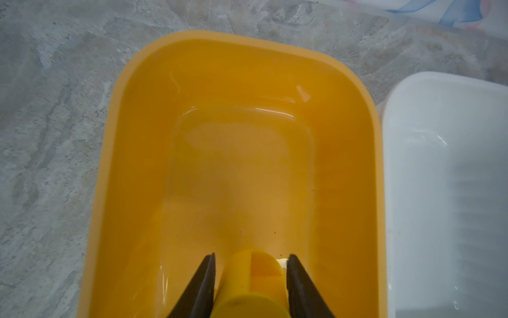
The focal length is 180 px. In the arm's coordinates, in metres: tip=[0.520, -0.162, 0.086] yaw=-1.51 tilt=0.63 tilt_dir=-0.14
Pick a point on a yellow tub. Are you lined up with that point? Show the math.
Yellow tub: pixel (240, 159)
Spot straight below the gripper: (248, 266)
Error right in the image ~ 0.003 m
Error up in the image ~ 0.064 m
Image right, in the arm's axes = (cos(yaw), sin(yaw)) = (cos(-1.51), sin(-1.51)) = (0.061, -0.998)
Image up, in the arm's axes = (-sin(yaw), cos(yaw)) = (0.998, 0.061)
Move = error right * image right + error up * image up = 0.003 * (0.061, -0.998) + 0.064 * (0.998, 0.061) = (0.064, 0.001) m
New position = tip + move = (0.520, -0.162) + (0.064, 0.001) = (0.584, -0.161) m
Length of the move = sqrt(0.064**2 + 0.001**2) = 0.064 m
Lined up (within 0.02 m)? 0.064 >= 0.02, so no
